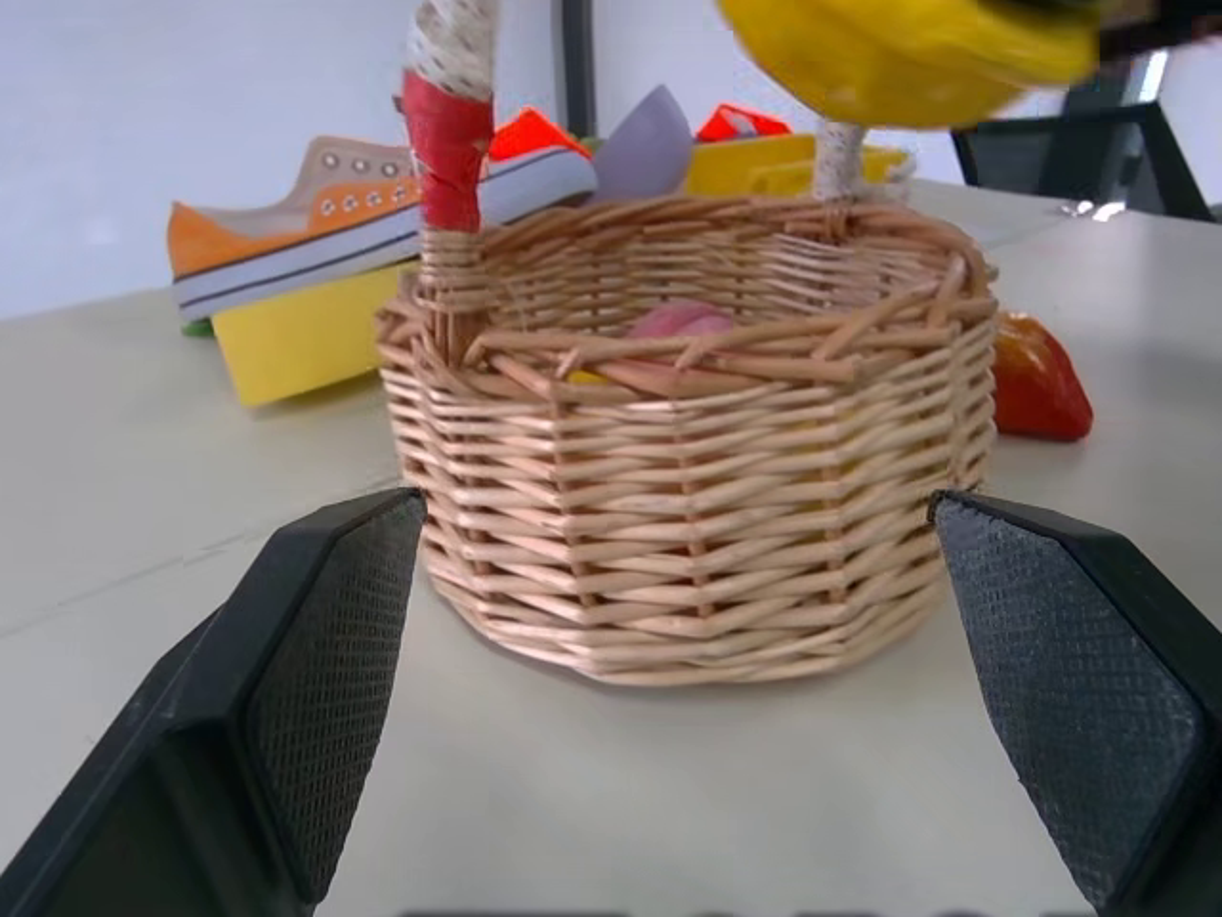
**Question:** Please work out how wide the basket is. Give it in mm. Answer in JSON.
**Answer:** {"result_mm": 171}

